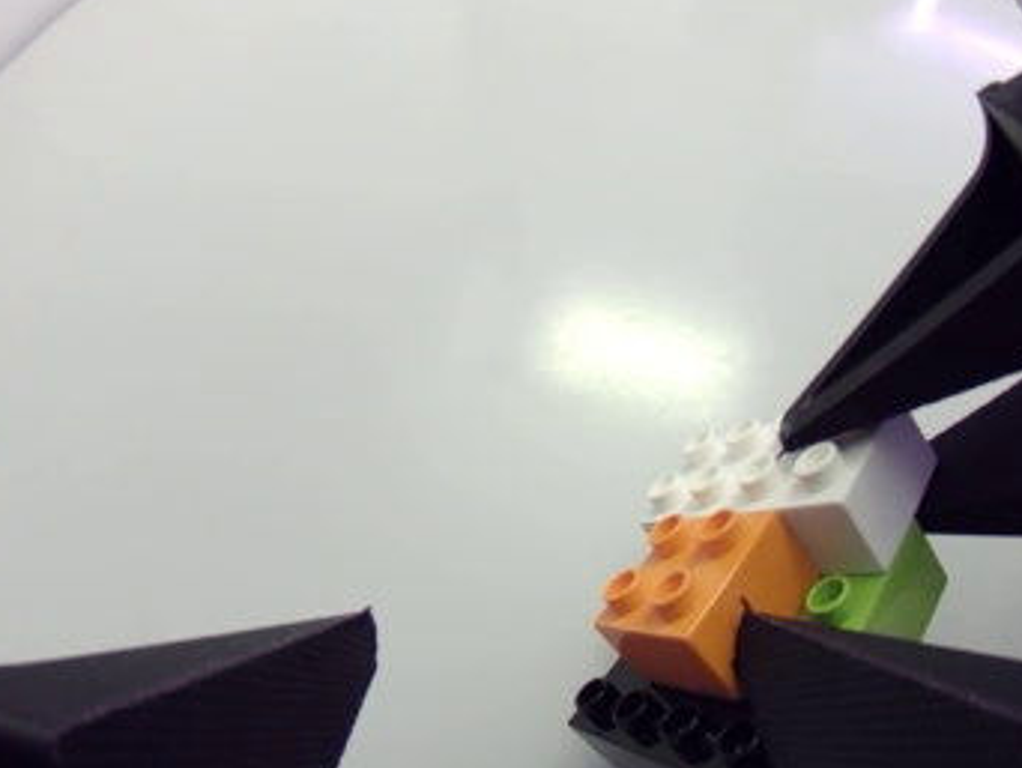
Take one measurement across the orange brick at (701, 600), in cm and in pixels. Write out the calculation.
True size ≈ 3.9 cm
Edge pixels: (646, 674), (768, 511)
Apparent size = sqrt((768 - 646)^2 + (674 - 511)^2) = 204 px
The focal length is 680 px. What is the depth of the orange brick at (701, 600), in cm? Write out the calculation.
Distance from the camera = focal length * true size / apparent size = 680 * 3.9 / 204 = 13.0 cm
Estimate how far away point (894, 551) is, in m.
0.113
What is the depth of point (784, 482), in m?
0.124
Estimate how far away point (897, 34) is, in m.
0.322
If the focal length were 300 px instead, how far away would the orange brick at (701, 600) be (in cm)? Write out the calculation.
Distance from the camera = focal length * true size / apparent size = 300 * 3.9 / 204 = 5.7 cm
